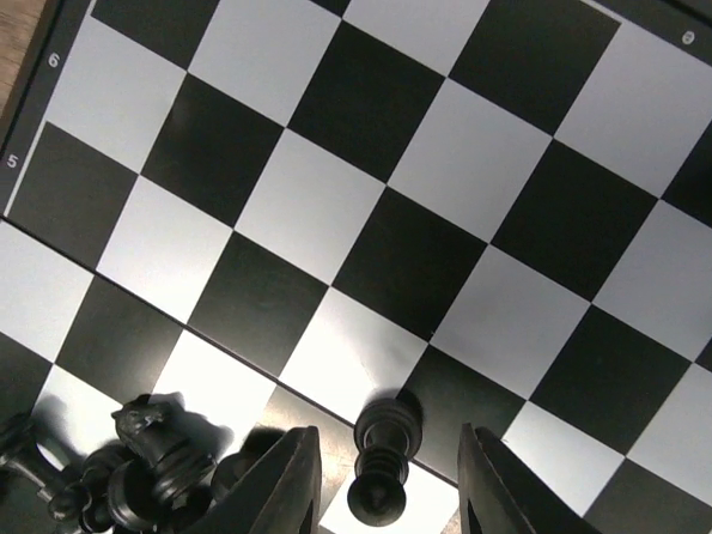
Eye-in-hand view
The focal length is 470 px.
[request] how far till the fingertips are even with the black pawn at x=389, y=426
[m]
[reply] 0.023
